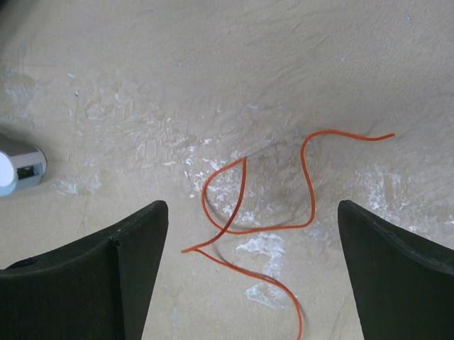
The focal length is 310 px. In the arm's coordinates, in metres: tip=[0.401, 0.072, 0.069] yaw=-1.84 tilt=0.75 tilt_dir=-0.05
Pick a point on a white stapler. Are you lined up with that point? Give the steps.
White stapler: pixel (10, 162)
Going straight down, the gripper lands at: (270, 184)
Offset right in the picture ≈ -0.175 m
Offset up in the picture ≈ 0.013 m
Picture right, in the arm's axes = (cos(yaw), sin(yaw)) = (cos(-1.84), sin(-1.84)) = (-0.266, -0.964)
Picture up, in the arm's axes = (-sin(yaw), cos(yaw)) = (0.964, -0.266)
Move = offset right × picture right + offset up × picture up = -0.175 × (-0.266, -0.964) + 0.013 × (0.964, -0.266) = (0.059, 0.165) m
Goal = tip + move = (0.401, 0.072) + (0.059, 0.165) = (0.460, 0.237) m
Length of the move = √(0.059² + 0.165²) = 0.175 m
Lined up (within 0.02 m)? 0.175 ≥ 0.02, so no
